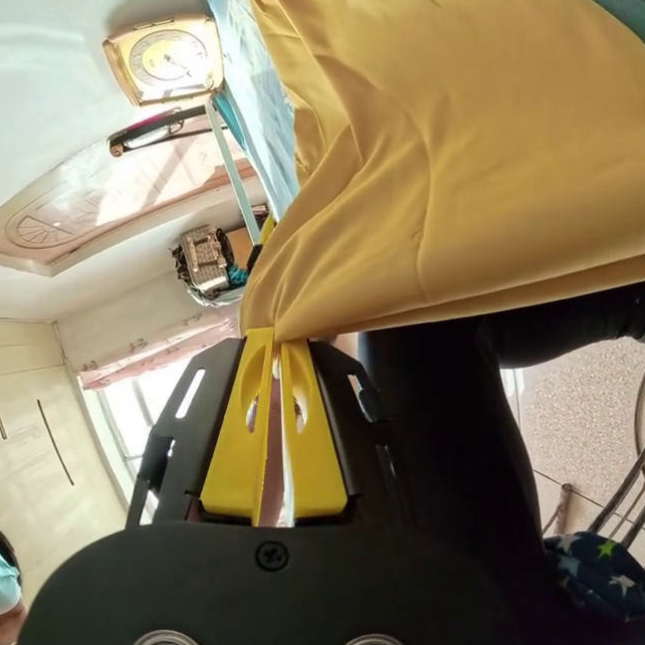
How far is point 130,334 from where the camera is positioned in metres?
2.541

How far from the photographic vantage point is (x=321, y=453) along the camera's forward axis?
7.0 centimetres

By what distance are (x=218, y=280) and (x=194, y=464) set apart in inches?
87.30

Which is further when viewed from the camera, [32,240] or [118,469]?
[118,469]

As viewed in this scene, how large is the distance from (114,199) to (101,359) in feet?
6.625

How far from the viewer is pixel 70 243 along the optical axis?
1.474 meters

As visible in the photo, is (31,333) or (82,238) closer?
(82,238)

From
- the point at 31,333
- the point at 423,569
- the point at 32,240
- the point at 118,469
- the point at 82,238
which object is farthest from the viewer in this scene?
the point at 118,469

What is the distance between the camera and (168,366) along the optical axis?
2.578 meters

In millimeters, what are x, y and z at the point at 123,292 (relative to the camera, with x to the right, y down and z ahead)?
(-2135, -352, 2528)

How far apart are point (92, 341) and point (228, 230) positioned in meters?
2.011

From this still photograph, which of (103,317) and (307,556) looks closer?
(307,556)

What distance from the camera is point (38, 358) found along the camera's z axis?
195.0 centimetres

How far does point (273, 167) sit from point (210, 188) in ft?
4.743

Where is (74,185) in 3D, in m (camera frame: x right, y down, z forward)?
(-1.256, -0.762, 0.996)

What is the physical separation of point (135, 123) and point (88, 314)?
8.403ft

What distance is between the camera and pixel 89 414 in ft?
7.957

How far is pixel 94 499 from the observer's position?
204.8cm

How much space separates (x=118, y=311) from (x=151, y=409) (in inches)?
46.83

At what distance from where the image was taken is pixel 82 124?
0.673 m

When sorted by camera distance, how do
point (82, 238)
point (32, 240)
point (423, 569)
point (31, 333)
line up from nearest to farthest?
point (423, 569), point (32, 240), point (82, 238), point (31, 333)

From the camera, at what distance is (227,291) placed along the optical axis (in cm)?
229.4

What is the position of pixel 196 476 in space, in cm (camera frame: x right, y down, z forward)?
(-3.0, 3.8, 5.8)
